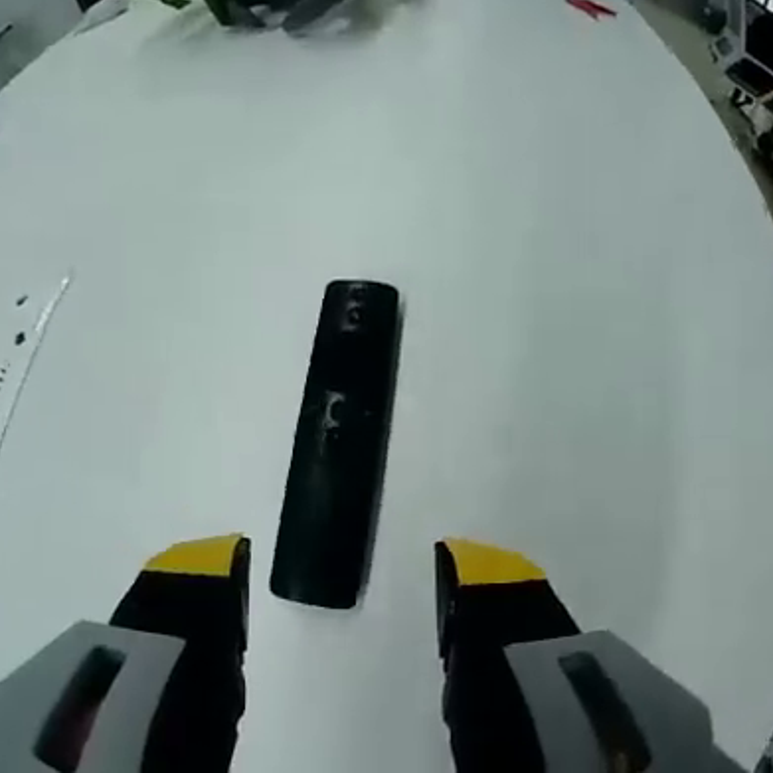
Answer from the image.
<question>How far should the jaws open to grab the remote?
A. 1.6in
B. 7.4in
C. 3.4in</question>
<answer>A.</answer>
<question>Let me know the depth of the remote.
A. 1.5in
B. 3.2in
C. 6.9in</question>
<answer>C.</answer>
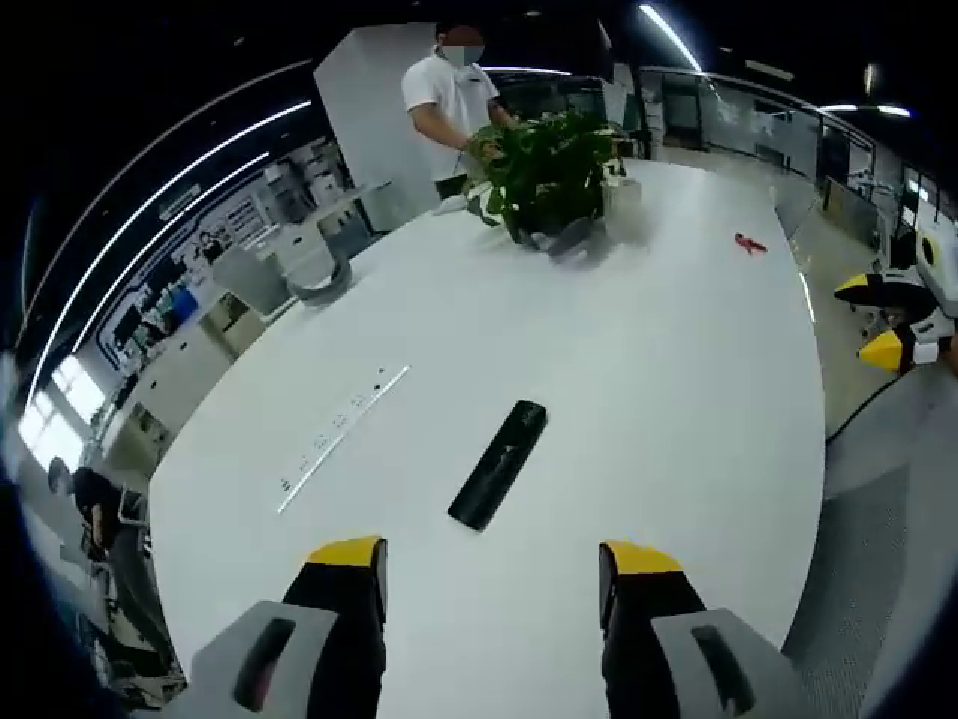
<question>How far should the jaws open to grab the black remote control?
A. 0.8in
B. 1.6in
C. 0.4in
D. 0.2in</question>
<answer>B.</answer>
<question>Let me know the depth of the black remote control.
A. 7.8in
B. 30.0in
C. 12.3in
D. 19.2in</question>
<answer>C.</answer>
